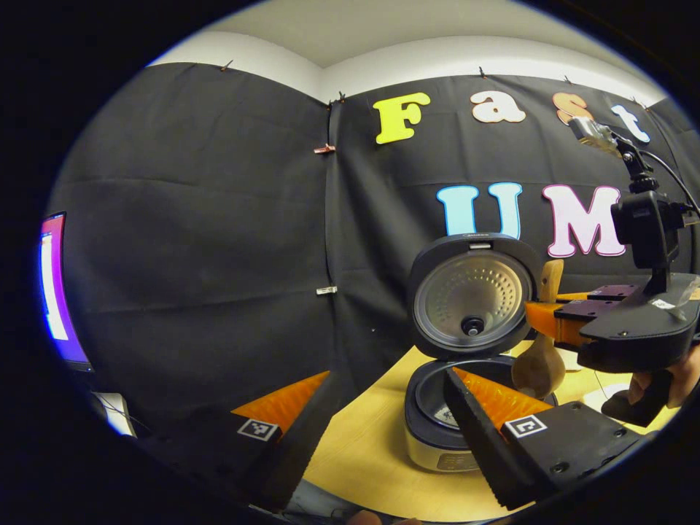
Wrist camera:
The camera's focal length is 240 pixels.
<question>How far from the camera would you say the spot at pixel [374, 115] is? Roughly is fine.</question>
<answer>about 923 mm</answer>
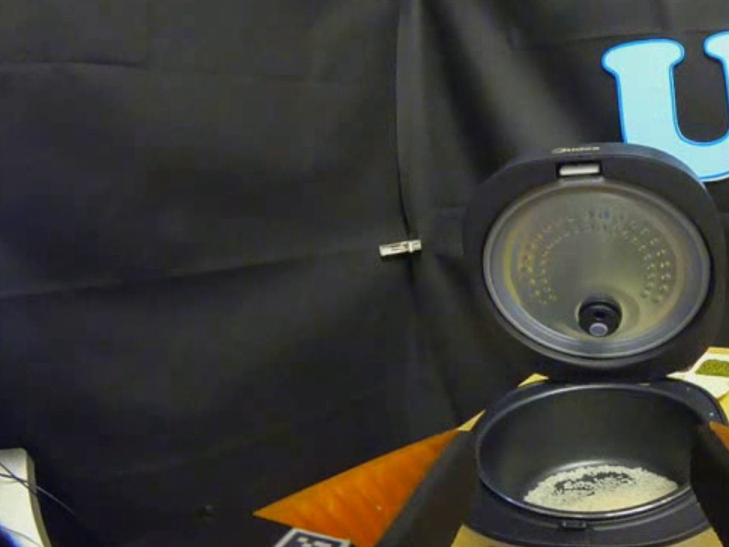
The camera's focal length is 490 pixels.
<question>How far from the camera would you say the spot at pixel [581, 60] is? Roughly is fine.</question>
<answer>about 775 mm</answer>
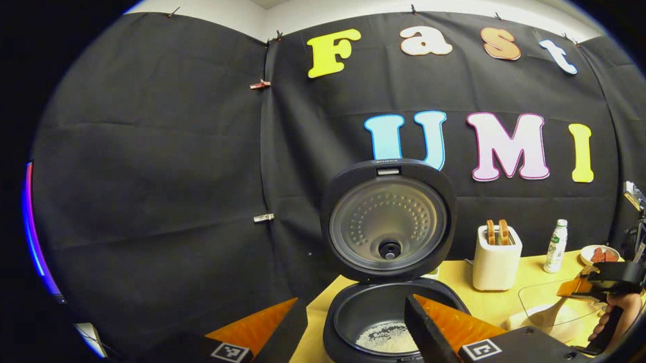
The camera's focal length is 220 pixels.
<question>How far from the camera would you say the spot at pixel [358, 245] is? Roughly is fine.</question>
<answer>about 388 mm</answer>
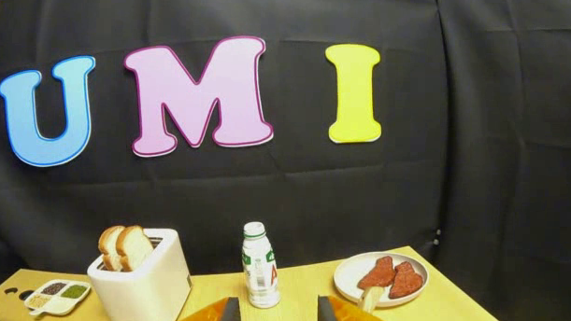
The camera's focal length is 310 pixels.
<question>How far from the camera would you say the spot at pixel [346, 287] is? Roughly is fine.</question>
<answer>about 556 mm</answer>
